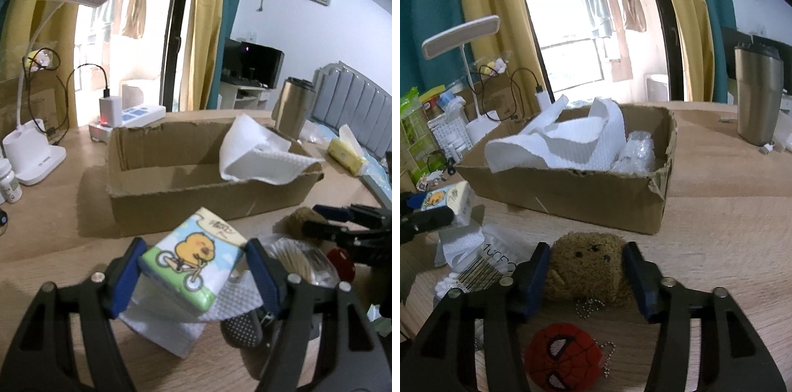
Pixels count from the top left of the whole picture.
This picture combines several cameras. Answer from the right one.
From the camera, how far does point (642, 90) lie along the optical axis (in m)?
2.223

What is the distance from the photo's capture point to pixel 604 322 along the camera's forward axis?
0.107 m

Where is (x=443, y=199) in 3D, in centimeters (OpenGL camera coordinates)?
(-15.3, -0.4, -14.0)

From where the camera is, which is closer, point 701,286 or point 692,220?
point 701,286

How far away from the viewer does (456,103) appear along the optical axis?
0.331 metres

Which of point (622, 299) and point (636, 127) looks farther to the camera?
point (636, 127)

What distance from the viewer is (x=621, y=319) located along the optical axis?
0.106 m

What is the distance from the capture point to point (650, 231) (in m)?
0.146

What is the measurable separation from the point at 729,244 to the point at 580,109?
224 millimetres

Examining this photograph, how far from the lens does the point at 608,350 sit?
9.0 cm

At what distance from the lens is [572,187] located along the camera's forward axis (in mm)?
134

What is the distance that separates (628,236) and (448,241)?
7.57 inches

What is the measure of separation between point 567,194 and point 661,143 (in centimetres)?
13.3

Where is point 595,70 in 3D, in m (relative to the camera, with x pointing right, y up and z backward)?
(0.013, 1.597, -1.977)

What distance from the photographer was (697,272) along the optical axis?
0.385 feet

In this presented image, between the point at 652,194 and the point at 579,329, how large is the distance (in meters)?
0.095

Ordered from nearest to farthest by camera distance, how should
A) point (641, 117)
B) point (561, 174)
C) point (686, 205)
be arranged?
point (561, 174)
point (686, 205)
point (641, 117)

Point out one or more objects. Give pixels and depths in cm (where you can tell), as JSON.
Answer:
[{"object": "red spider-mask plush", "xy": [562, 355], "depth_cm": 7.2}, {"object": "box", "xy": [577, 196], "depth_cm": 14.2}, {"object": "brown plush toy", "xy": [586, 264], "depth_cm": 10.5}, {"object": "steel tumbler", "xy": [758, 97]}]
